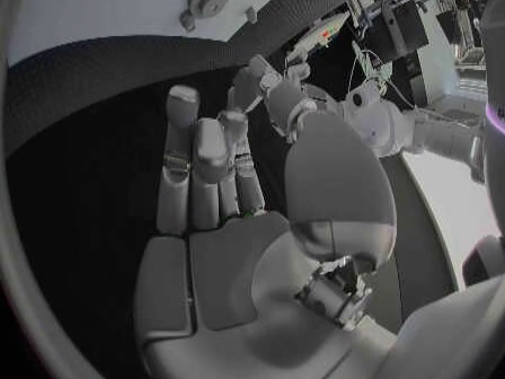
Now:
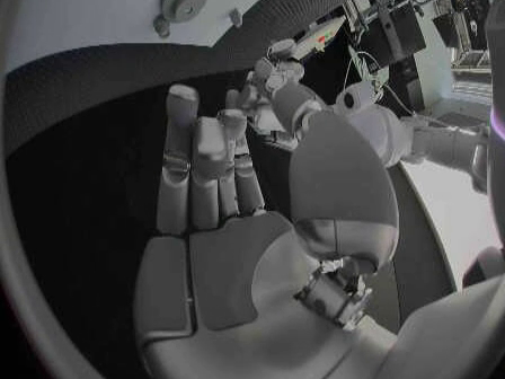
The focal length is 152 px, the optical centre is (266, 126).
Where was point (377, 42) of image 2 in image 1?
[380, 38]
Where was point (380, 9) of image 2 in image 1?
[383, 5]
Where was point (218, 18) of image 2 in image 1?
[236, 15]
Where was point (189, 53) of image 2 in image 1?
[206, 47]
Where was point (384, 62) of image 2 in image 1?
[388, 58]
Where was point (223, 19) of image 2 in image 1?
[240, 16]
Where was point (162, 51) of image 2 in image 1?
[183, 44]
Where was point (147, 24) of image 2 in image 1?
[174, 18]
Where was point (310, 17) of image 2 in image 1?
[316, 14]
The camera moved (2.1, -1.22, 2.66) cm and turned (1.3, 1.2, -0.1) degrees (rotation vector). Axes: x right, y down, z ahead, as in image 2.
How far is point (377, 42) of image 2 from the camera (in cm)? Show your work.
Match in image 1: (380, 38)
Lens distortion: too large to triangulate
Depth by eye ≈ 90.0 cm
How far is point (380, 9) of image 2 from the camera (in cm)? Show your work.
Match in image 1: (383, 5)
Lens distortion: too large to triangulate
Depth by eye ≈ 79.8 cm
